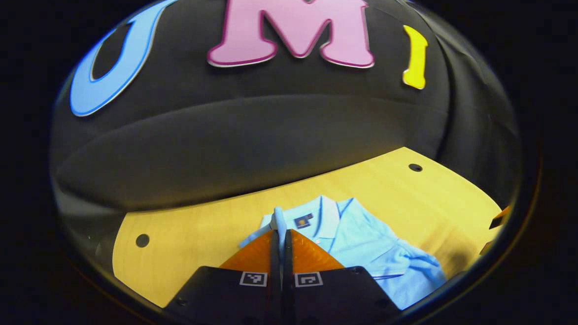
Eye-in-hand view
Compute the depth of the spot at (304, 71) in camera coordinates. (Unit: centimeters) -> I'd say 24.9 cm.
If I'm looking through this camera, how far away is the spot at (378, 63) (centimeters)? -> That's 27.2 cm.
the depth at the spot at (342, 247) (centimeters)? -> I'd estimate 21.5 cm.
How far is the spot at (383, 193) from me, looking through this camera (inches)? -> The camera is 12.9 in from the spot at (383, 193).
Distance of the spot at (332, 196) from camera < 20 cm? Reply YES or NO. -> NO.
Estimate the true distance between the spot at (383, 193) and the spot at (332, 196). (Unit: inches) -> Just about 5.2 in.
